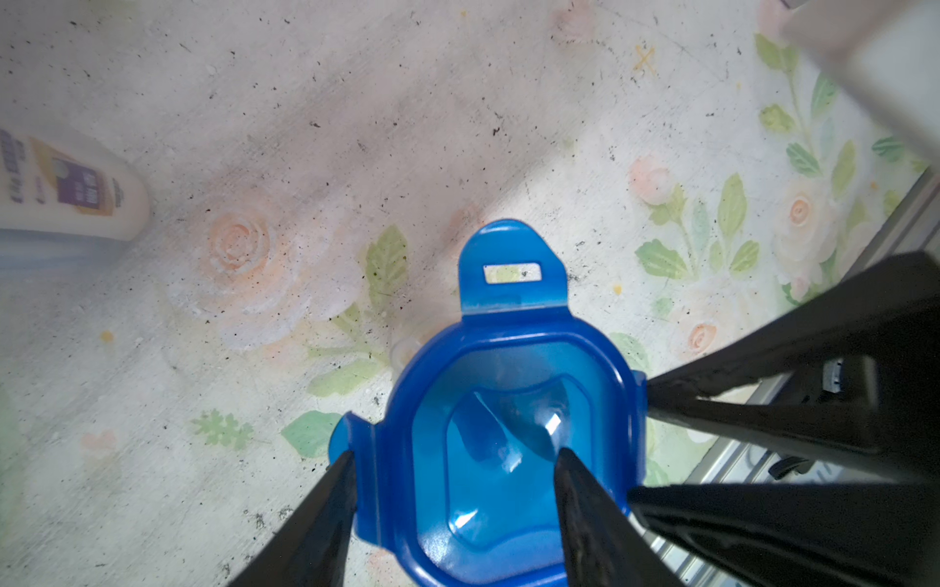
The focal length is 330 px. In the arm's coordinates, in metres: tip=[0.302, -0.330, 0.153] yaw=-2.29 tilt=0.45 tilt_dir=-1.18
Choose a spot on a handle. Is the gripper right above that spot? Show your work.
Handle: at (533, 294)
Going straight down, the gripper lands at: (458, 464)
Error right in the image ≈ 0.024 m
Error up in the image ≈ 0.047 m
Image right, in the arm's axes = (cos(yaw), sin(yaw)) = (cos(-2.29), sin(-2.29)) = (-0.659, -0.752)
Image up, in the arm's axes = (-sin(yaw), cos(yaw)) = (0.752, -0.659)
Move = error right × image right + error up × image up = 0.024 × (-0.659, -0.752) + 0.047 × (0.752, -0.659) = (0.020, -0.049) m
New position = tip + move = (0.302, -0.330) + (0.020, -0.049) = (0.322, -0.379) m
Length of the move = √(0.020² + (-0.049)²) = 0.053 m
Lined up (within 0.02 m)? 0.053 ≥ 0.02, so no
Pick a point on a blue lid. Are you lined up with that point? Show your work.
Blue lid: at (520, 384)
Going straight down, the gripper lands at: (458, 464)
Error right in the image ≈ 0.020 m
Error up in the image ≈ 0.021 m
Image right, in the arm's axes = (cos(yaw), sin(yaw)) = (cos(-2.29), sin(-2.29)) = (-0.659, -0.752)
Image up, in the arm's axes = (-sin(yaw), cos(yaw)) = (0.752, -0.659)
Move = error right × image right + error up × image up = 0.020 × (-0.659, -0.752) + 0.021 × (0.752, -0.659) = (0.003, -0.029) m
New position = tip + move = (0.302, -0.330) + (0.003, -0.029) = (0.305, -0.359) m
Length of the move = √(0.003² + (-0.029)²) = 0.029 m
Lined up (within 0.02 m)? 0.029 ≥ 0.02, so no
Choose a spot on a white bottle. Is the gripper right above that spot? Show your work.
White bottle: at (73, 196)
Going straight down, the gripper lands at: (458, 464)
Error right in the image ≈ -0.156 m
Error up in the image ≈ 0.084 m
Image right, in the arm's axes = (cos(yaw), sin(yaw)) = (cos(-2.29), sin(-2.29)) = (-0.659, -0.752)
Image up, in the arm's axes = (-sin(yaw), cos(yaw)) = (0.752, -0.659)
Move = error right × image right + error up × image up = -0.156 × (-0.659, -0.752) + 0.084 × (0.752, -0.659) = (0.166, 0.062) m
New position = tip + move = (0.302, -0.330) + (0.166, 0.062) = (0.468, -0.268) m
Length of the move = √(0.166² + 0.062²) = 0.177 m
Lined up (within 0.02 m)? 0.177 ≥ 0.02, so no
